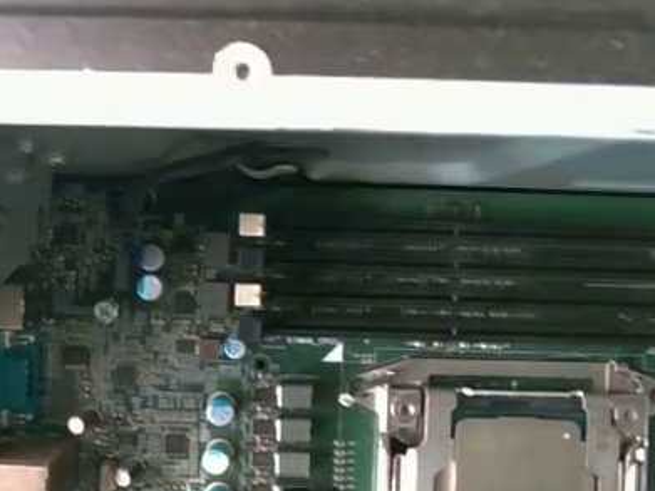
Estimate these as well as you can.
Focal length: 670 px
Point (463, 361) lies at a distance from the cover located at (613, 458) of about 2.1 inches.
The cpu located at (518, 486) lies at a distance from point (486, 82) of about 6.9 inches.
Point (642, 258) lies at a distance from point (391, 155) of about 3.5 inches.
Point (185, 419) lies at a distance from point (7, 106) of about 6.4 inches.
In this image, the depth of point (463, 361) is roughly 8.4 inches.
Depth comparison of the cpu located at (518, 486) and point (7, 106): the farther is the cpu located at (518, 486).
